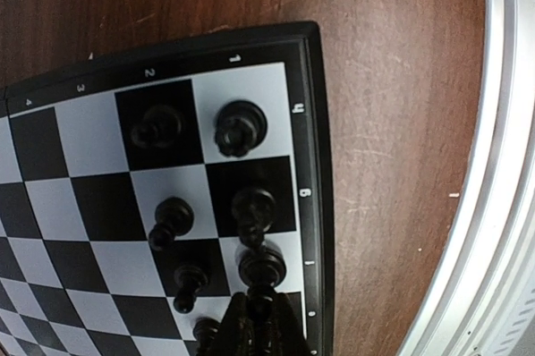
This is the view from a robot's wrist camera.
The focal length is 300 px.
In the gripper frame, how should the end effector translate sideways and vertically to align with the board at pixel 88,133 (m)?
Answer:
0.070 m to the left; 0.047 m up.
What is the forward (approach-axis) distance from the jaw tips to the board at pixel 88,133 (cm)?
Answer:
3.9 cm.
